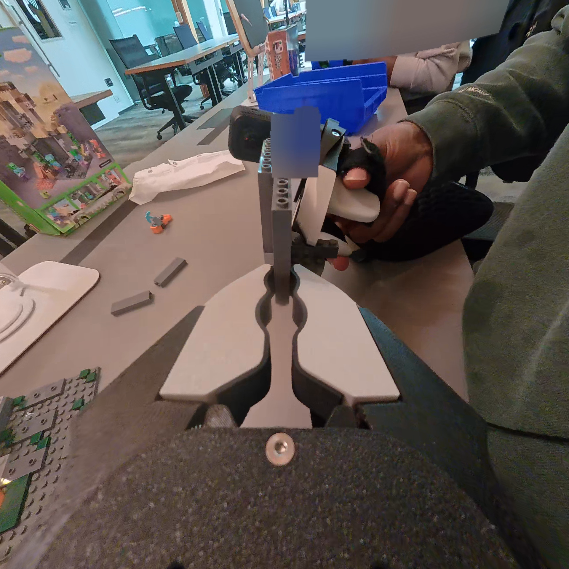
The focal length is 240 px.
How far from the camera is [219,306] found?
0.307 ft

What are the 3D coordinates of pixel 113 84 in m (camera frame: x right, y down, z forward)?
(-3.421, -3.995, 4.764)

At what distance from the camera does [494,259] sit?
6.72 inches

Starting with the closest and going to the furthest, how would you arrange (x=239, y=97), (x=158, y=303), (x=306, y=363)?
(x=306, y=363), (x=158, y=303), (x=239, y=97)

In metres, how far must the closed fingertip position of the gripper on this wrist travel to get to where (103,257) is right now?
0.393

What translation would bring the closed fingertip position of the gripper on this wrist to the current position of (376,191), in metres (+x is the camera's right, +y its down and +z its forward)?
(0.071, -0.061, 0.038)

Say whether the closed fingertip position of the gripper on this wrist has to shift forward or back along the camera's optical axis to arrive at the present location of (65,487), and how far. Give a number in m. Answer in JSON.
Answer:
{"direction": "back", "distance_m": 0.098}

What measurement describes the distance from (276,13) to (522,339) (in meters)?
7.215

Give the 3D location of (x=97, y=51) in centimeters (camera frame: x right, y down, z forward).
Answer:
(-346.5, -432.8, 442.7)

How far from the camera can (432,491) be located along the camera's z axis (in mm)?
44

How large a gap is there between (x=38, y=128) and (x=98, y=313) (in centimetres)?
36.9

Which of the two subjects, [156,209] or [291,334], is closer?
[291,334]

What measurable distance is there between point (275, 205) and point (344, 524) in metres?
0.092

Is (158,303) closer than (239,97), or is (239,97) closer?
(158,303)

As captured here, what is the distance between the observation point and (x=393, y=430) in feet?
0.185

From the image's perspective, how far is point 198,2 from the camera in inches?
174.46

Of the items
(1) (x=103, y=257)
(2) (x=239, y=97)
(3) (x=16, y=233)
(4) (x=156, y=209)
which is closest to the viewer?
(1) (x=103, y=257)

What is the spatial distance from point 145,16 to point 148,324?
22.648 feet

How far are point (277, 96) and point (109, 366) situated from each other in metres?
0.669

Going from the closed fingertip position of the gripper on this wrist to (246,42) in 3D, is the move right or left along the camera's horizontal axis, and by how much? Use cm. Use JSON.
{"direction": "left", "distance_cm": 12.5}

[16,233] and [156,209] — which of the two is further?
[16,233]

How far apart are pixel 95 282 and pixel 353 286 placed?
36.9 centimetres

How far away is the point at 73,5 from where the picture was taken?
4.008 metres

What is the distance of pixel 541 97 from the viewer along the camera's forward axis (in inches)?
8.65

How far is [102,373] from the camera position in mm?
252

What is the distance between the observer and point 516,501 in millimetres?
113

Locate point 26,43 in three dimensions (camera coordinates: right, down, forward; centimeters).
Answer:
(-42.0, -39.3, 38.8)
